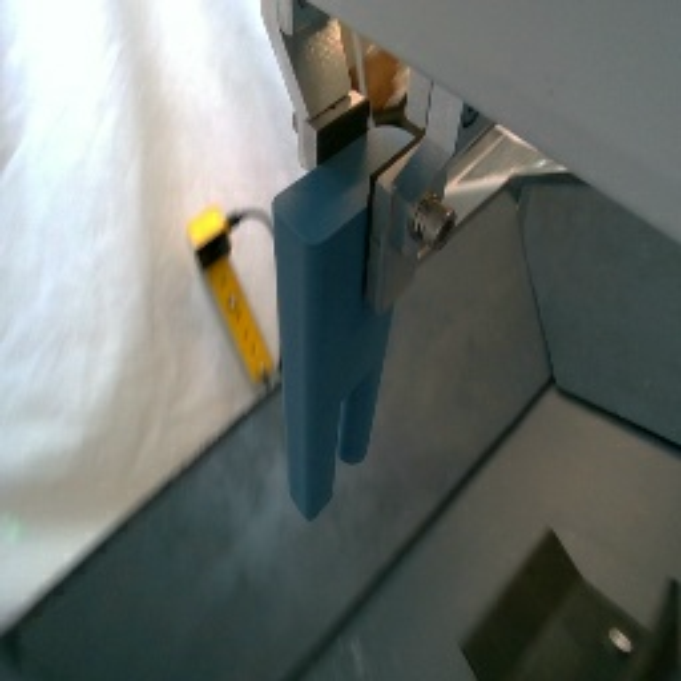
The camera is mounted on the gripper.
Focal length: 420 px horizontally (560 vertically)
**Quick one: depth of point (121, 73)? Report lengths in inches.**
18.7

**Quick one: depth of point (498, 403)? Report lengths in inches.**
20.9

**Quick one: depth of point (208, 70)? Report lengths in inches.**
20.2

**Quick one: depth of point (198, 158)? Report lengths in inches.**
20.6

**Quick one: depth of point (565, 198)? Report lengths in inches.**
22.3

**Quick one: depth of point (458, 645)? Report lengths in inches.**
15.2

